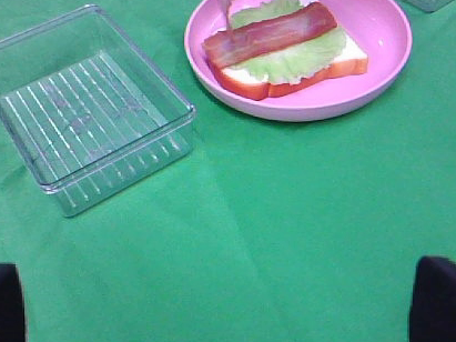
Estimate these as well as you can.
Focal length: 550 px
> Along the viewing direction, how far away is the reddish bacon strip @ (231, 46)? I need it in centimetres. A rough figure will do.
51 cm
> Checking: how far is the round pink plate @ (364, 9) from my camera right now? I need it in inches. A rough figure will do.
22 in
